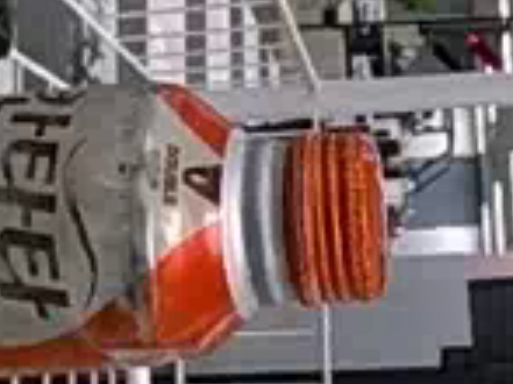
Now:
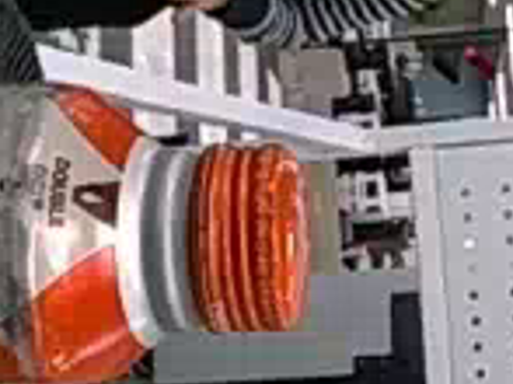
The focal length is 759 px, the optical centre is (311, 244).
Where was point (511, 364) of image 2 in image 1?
out of view
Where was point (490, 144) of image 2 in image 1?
out of view
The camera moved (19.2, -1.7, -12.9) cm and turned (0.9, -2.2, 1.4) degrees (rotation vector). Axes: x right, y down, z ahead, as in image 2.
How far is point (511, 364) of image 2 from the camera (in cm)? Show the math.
In image 1: out of view, so can't triangulate
Depth ≈ 45.9 cm
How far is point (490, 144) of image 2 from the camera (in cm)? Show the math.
In image 1: out of view, so can't triangulate
Depth ≈ 47.5 cm
